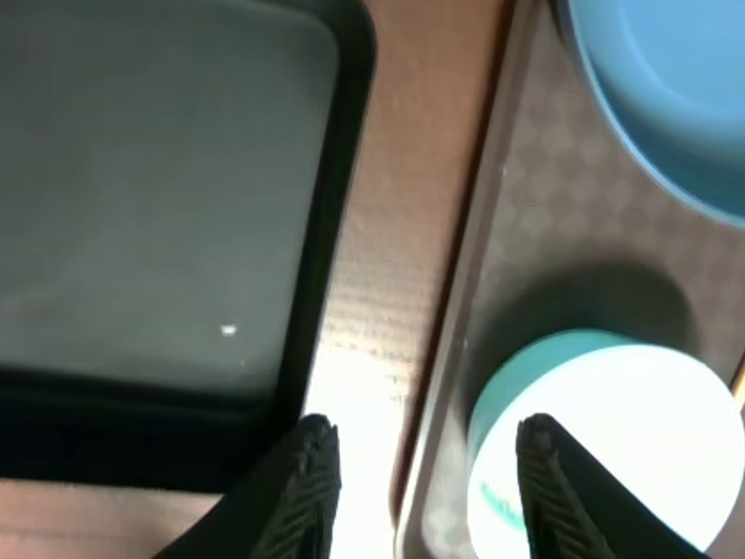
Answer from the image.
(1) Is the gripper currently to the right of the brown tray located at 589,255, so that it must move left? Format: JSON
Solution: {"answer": false}
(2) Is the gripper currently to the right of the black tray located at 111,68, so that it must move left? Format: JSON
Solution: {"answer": true}
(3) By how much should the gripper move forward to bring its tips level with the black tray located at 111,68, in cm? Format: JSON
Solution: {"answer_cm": 13.9}
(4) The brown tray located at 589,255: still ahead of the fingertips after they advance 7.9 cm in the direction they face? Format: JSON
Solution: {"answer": true}
